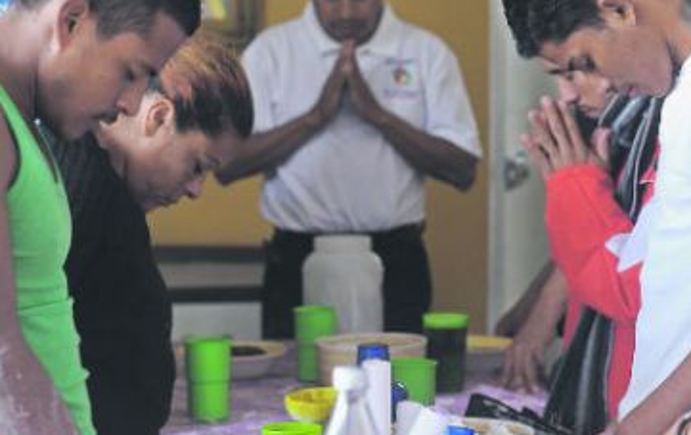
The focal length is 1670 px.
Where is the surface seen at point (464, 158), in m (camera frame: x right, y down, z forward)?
(0.31, -0.16, 4.42)

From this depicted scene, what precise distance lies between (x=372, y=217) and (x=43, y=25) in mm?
2833

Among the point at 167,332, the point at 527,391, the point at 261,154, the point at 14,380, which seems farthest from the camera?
the point at 261,154

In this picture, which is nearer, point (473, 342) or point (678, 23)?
point (678, 23)

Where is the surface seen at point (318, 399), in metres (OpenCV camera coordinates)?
(-0.04, 0.24, 2.28)

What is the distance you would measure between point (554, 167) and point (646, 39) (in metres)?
0.28

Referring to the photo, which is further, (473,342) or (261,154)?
(261,154)

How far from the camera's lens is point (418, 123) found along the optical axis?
4.57 meters

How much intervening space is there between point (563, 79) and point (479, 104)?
2.76m

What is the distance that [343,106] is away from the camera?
441cm

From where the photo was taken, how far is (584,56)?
228 centimetres

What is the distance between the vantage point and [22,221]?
156 cm

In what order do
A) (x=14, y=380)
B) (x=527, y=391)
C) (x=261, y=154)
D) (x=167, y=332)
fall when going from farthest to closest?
(x=261, y=154), (x=527, y=391), (x=167, y=332), (x=14, y=380)

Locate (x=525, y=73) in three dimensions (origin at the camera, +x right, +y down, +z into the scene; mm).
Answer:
(536, -427, 4956)

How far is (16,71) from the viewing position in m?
1.62

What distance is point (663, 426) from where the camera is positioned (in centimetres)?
194

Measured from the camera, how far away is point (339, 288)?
309cm

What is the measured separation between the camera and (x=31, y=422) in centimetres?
155

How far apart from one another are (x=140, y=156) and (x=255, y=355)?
0.84 m

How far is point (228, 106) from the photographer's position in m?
2.22

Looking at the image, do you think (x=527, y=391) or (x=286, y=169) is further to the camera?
(x=286, y=169)

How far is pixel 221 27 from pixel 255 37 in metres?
0.18

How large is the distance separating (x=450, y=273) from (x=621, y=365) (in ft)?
9.13
